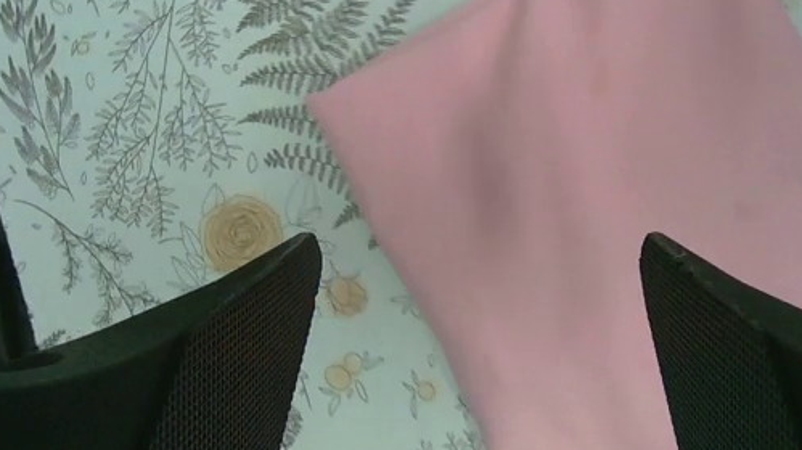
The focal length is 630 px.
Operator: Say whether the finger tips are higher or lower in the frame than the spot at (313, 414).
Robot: higher
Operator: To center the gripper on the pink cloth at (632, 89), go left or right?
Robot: right
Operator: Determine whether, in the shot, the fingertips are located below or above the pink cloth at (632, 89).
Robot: below
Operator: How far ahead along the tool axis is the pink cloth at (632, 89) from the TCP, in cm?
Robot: 12.8
